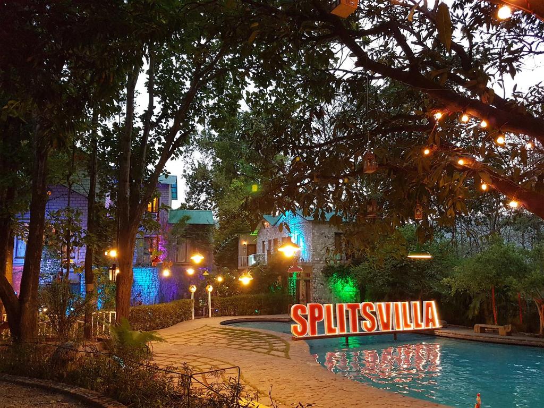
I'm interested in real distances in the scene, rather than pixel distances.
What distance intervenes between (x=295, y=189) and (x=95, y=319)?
31.5ft

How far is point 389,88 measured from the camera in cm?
988

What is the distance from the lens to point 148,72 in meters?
11.8

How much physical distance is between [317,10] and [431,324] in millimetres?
13710

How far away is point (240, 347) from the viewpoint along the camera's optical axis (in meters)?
13.4

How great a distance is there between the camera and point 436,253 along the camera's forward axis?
23.1 meters

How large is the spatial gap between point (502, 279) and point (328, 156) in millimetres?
12999

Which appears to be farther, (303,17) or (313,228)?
(313,228)

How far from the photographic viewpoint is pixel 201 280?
2695 cm

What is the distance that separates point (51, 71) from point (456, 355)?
13961mm

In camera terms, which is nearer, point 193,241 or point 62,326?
point 62,326

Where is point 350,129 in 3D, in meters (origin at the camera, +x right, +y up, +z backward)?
(1.44, 1.37, -7.75)

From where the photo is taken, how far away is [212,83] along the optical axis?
12.9m

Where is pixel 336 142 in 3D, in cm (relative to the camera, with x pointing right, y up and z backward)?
(110, 106, -723)

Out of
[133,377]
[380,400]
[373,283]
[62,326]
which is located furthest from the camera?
[373,283]

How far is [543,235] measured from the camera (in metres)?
29.3

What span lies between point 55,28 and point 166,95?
707 cm

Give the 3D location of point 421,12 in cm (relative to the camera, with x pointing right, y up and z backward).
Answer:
(221, 284, -625)

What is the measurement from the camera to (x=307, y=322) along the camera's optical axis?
44.2 ft

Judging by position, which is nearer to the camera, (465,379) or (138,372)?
(138,372)

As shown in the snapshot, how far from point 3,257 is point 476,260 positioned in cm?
1674

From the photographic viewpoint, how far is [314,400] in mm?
7348

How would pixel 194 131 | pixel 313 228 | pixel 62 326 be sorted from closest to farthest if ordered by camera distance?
pixel 62 326 < pixel 194 131 < pixel 313 228
